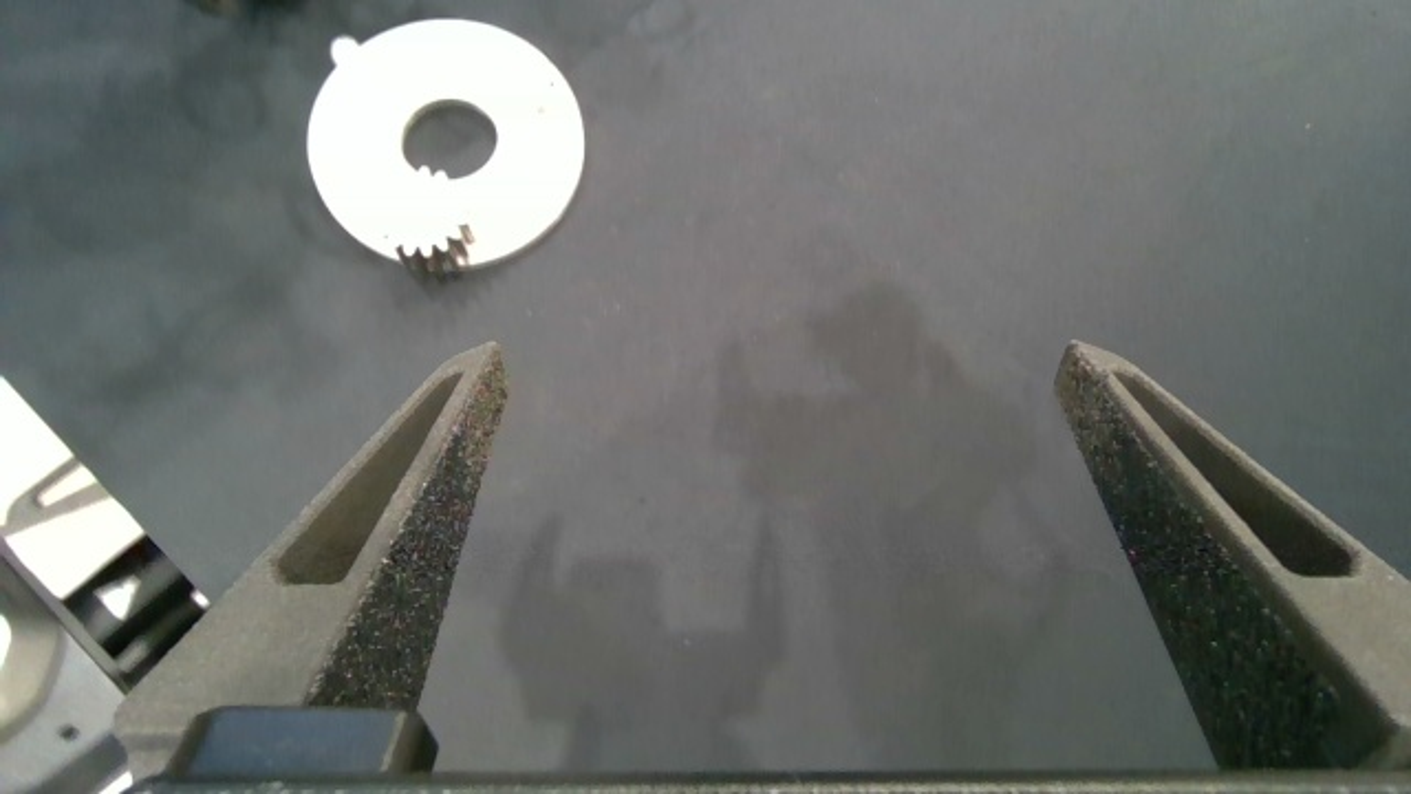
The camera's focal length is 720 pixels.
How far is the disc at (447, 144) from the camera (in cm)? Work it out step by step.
Actual span ≈ 13.7 cm
Opposite edges: (313, 173), (580, 117)
Span in pixels = √((580 - 313)² + (173 - 117)²) = 273 px
Distance from the camera = focal length · actual span / span in pixels = 720 · 13.7 / 273 = 36.1 cm
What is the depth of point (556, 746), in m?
0.33
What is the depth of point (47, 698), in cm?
35.5
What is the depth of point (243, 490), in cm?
33.3
